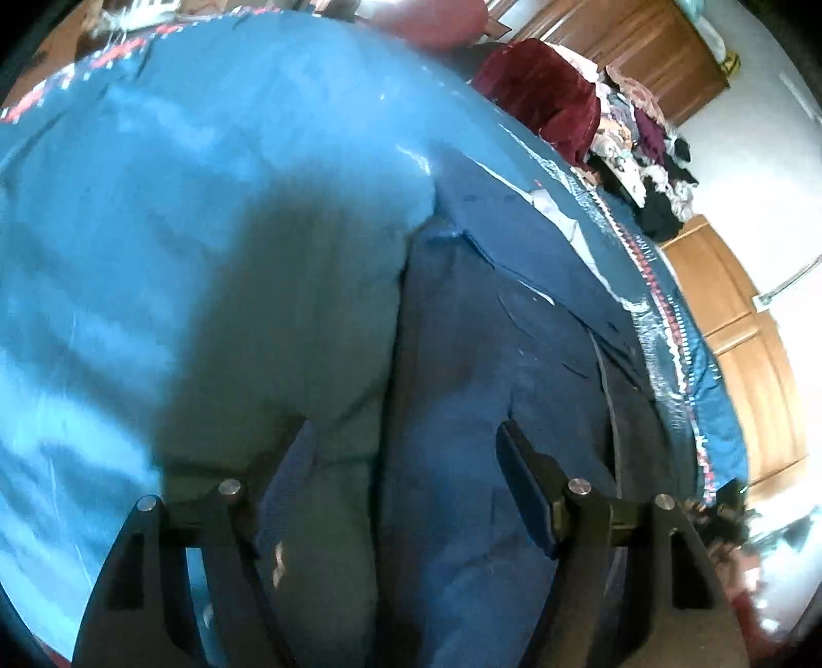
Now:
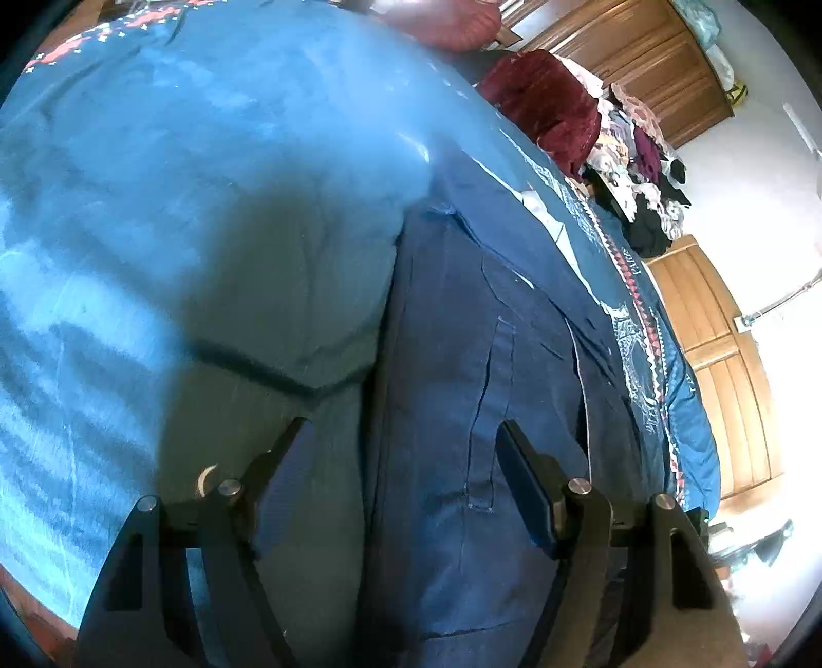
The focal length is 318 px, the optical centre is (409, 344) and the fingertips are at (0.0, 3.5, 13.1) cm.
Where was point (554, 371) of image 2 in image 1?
[581, 391]
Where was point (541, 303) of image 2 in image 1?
[561, 318]
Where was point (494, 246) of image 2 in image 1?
[508, 263]
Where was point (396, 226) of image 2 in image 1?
[402, 259]
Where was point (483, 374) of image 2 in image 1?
[505, 400]
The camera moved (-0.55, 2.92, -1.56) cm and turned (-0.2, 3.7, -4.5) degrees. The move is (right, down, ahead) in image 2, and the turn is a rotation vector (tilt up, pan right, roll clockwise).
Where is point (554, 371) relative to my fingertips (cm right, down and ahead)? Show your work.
Same point in image 1: (581, 391)
Lens distortion: too large to triangulate
Depth by eye ~ 28.9 cm
Right of the camera ~ 14.3 cm
Down from the camera ~ 2.7 cm
From the fingertips = (right, down, depth) - fingertips = (14.3, 2.7, 28.9) - (0.0, 3.5, 13.1) = (14.3, -0.8, 15.8) cm
Between the fingers? no
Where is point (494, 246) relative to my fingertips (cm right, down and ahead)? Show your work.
Same point in image 1: (508, 263)
Lens distortion: too large to triangulate
Depth by eye ~ 30.8 cm
Right of the camera ~ 8.8 cm
Down from the camera ~ -10.1 cm
From the fingertips = (right, down, depth) - fingertips = (8.8, -10.1, 30.8) - (0.0, 3.5, 13.1) = (8.8, -13.6, 17.7) cm
Between the fingers? no
